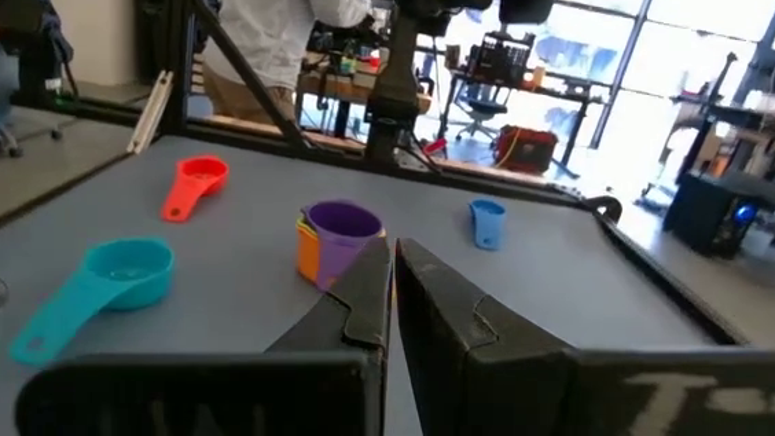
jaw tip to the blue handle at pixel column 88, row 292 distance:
30.4 cm
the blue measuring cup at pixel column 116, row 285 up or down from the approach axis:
down
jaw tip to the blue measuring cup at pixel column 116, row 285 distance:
30.3 cm
